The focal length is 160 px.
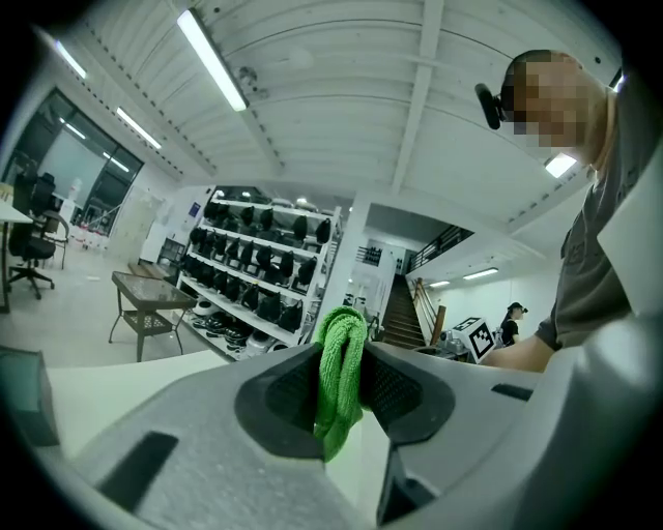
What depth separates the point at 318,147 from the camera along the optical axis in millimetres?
1839

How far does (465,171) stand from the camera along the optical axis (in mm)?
1387

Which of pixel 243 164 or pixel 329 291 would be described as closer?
pixel 329 291

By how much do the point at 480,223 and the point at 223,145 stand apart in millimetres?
4466

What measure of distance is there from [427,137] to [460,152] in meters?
0.412

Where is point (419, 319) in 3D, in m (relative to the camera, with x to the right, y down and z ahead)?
(2.537, 1.682, 4.376)

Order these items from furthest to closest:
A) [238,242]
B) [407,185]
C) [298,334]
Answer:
[407,185], [238,242], [298,334]

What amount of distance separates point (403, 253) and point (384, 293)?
15.112ft

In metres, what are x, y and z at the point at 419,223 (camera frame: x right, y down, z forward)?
(2.906, -1.491, 5.076)

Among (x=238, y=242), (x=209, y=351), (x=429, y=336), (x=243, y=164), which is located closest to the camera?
(x=209, y=351)

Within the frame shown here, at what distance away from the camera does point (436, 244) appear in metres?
4.962

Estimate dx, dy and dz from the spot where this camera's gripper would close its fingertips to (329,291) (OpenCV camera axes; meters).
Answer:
(-0.093, 0.272, 1.796)

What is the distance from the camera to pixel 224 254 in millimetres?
1693

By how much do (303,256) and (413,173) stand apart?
1779mm

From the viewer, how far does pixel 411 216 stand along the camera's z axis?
16.170 ft

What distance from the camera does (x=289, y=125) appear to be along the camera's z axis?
1.558m

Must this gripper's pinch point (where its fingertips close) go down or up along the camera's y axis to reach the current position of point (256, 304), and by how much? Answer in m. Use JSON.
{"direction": "down", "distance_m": 0.344}

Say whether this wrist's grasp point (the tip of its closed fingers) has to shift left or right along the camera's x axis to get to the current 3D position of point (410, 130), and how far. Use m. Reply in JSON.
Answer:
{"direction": "right", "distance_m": 0.685}

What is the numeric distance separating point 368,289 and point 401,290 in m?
1.473

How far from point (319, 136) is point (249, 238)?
1553 millimetres

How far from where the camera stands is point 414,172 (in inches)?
68.91

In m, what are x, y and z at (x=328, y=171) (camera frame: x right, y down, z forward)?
(-0.126, -1.494, 2.267)

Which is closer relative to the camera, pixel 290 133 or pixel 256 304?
pixel 256 304

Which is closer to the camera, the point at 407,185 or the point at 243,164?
the point at 407,185

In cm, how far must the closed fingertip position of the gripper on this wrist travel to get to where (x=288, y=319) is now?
136.7

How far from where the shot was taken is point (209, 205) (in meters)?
1.779

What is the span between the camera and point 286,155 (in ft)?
6.937
